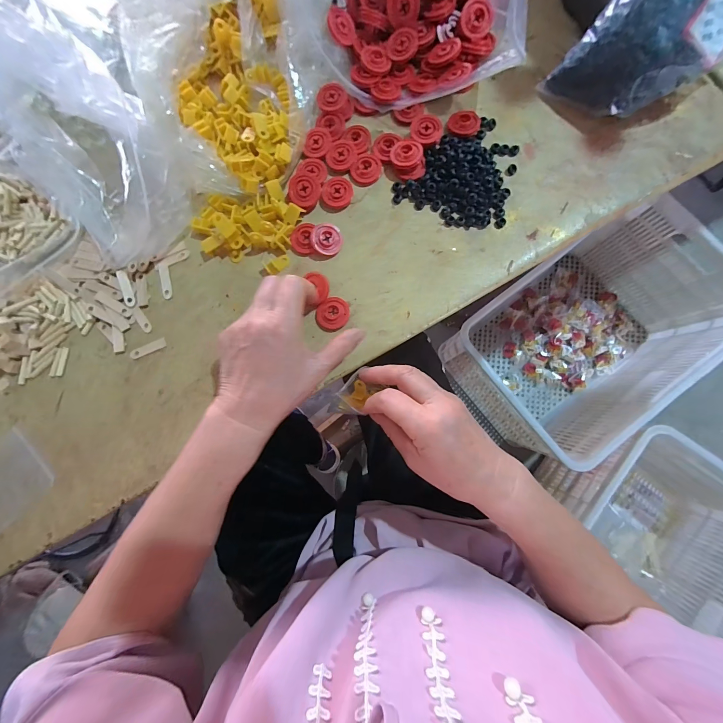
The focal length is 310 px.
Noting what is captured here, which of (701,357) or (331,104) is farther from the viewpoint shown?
(701,357)

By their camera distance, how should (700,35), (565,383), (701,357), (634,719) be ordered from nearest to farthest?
(634,719) < (700,35) < (701,357) < (565,383)

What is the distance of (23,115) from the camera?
0.294 m

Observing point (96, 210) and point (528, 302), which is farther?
point (528, 302)

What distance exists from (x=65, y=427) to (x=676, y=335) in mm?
1349

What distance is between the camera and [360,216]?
1.056 feet

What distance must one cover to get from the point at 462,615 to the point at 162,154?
0.475 meters

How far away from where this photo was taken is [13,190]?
34.1 cm

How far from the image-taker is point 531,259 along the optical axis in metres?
0.302

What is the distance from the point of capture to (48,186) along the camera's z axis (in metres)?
0.319

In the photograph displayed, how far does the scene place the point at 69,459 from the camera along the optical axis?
11.86 inches

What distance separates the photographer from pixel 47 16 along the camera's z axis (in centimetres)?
31.2

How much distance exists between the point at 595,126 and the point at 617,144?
0.096 ft

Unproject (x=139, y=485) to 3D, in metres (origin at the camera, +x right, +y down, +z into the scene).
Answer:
(-0.216, 0.121, 0.297)

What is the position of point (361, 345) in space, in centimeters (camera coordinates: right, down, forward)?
(0.0, -1.5, 30.0)

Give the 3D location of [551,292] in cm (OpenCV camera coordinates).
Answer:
(62.5, -22.7, 100.6)

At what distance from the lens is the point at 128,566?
0.233m

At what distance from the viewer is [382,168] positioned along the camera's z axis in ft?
1.062

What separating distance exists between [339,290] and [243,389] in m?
0.136

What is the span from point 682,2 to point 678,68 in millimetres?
44

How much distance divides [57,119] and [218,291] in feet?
0.917

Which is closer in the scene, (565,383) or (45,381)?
(45,381)

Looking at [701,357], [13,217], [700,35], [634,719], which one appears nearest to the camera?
[634,719]
